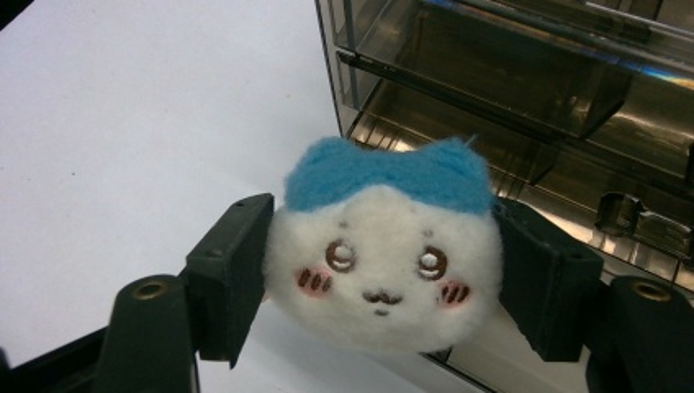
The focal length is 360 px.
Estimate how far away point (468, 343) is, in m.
0.144
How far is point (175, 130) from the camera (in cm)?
19.6
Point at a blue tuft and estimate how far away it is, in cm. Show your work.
Location: (437, 174)
Opposite edges: (290, 173), (487, 177)
Size in the image = √((487 - 290)² + (177 - 173)²) = 197 px
True size ≈ 4.1 cm
Distance from the camera = focal length · true size / size in the image = 360 · 4.1 / 197 = 7.5 cm
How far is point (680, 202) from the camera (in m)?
0.099
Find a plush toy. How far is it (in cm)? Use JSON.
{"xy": [383, 256], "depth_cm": 6.6}
